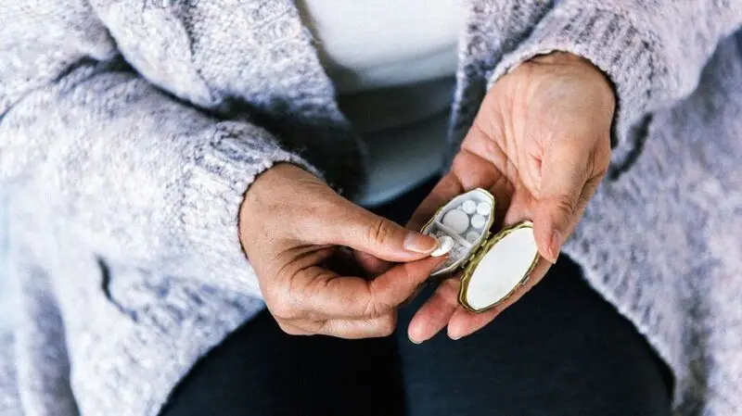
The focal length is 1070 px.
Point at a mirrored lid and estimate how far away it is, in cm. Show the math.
Location: (499, 268)
Edges: (465, 307), (532, 224)
Size in pixels = sqrt((532 - 465)^2 + (307 - 224)^2) = 107 px
True size: about 5.3 cm
Depth = focal length * true size / size in pixels = 1070 * 5.3 / 107 = 53.0 cm
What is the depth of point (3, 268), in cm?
65.3
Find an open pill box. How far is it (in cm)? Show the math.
Location: (482, 250)
Edges: (452, 199), (509, 296)
Size in pixels = sqrt((509 - 452)^2 + (296 - 199)^2) = 113 px
True size: about 5.5 cm
Depth = focal length * true size / size in pixels = 1070 * 5.5 / 113 = 52.1 cm
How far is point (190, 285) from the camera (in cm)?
59.1
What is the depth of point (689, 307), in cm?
61.3
